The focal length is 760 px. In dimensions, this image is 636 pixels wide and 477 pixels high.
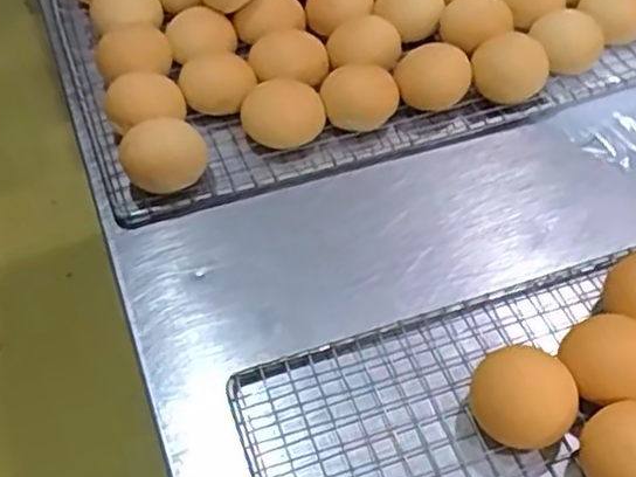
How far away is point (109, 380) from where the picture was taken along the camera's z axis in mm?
1842

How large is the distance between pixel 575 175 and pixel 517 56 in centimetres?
13.4

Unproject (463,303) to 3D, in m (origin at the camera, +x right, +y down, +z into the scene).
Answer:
(0.122, 0.055, 0.636)

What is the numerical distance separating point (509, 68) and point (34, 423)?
1524 mm

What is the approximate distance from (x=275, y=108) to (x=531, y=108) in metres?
0.26

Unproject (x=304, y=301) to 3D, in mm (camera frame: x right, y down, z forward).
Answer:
(-11, 53, 638)

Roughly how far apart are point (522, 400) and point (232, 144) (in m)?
0.39

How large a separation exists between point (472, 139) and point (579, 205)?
0.12 metres

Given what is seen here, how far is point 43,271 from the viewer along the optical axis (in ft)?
5.55

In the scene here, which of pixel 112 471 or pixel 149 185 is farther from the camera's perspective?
pixel 112 471

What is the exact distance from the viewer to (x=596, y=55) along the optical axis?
794 millimetres

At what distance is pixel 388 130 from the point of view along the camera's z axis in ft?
2.51

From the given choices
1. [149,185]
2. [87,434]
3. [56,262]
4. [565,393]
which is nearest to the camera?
[565,393]

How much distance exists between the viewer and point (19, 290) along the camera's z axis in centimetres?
172.3

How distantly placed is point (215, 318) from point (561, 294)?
293mm

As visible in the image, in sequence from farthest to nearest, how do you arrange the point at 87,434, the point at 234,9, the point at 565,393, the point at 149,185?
the point at 87,434
the point at 234,9
the point at 149,185
the point at 565,393

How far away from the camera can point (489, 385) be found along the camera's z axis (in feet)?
1.80

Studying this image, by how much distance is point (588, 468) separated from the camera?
0.53 metres

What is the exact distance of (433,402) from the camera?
1.905ft

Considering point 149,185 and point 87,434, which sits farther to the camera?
point 87,434

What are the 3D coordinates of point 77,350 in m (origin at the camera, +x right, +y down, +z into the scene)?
(-0.563, 0.264, 1.798)

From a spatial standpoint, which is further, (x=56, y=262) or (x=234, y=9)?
(x=56, y=262)

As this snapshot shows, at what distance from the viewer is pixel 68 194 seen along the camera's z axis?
6.268 feet
